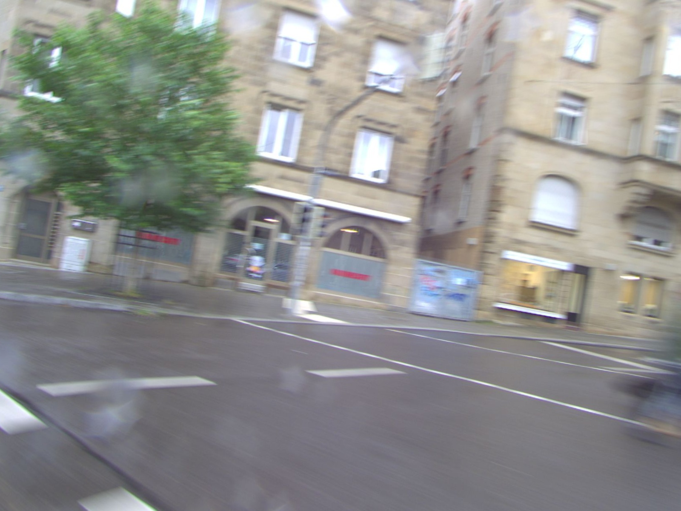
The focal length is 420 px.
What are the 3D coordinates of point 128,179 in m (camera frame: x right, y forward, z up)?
(-4.14, 8.49, 1.43)

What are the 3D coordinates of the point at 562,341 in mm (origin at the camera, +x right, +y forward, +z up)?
(7441, 13656, -2772)

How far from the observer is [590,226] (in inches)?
674

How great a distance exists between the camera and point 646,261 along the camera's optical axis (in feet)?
57.1

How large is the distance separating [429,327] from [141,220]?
857 cm

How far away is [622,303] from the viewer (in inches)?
680

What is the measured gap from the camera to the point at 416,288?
638 inches

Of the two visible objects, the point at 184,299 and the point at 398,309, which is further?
the point at 398,309

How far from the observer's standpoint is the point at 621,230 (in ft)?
56.6

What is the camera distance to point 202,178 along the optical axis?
28.8 feet

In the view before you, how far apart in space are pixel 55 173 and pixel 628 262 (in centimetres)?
2000

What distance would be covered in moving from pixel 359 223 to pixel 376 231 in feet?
2.37

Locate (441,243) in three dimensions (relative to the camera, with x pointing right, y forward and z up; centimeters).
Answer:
(527, 2158, 61)

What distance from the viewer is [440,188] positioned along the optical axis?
2335 centimetres

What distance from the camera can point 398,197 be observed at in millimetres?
16127

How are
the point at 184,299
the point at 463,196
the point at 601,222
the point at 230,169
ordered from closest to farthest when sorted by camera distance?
the point at 230,169 → the point at 184,299 → the point at 601,222 → the point at 463,196

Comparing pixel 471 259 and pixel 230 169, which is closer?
pixel 230 169

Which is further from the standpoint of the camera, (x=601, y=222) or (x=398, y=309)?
(x=601, y=222)

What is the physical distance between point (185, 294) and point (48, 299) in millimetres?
4600

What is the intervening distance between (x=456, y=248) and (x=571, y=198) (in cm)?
518

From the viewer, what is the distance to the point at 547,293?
805 inches

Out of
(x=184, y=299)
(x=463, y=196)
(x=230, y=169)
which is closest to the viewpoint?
(x=230, y=169)

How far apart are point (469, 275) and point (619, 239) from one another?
6.91 metres
